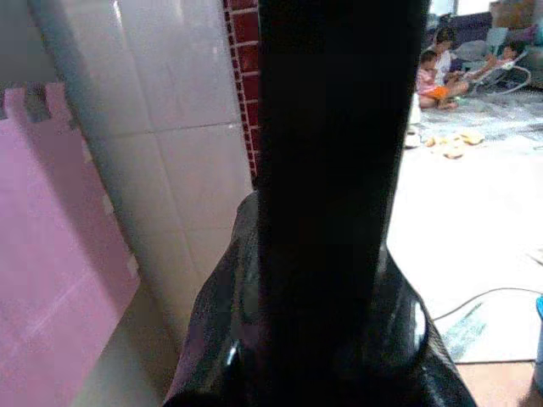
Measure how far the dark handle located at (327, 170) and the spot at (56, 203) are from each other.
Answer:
564 mm
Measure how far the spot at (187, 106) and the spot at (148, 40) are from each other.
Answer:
132 mm
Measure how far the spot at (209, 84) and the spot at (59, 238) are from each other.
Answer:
366 mm
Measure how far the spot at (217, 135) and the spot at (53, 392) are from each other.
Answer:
486 mm
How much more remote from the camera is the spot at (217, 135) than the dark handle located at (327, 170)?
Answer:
643 mm
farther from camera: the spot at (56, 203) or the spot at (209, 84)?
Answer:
the spot at (209, 84)
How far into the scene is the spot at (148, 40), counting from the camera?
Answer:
632 mm
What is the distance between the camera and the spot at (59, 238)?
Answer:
506 mm
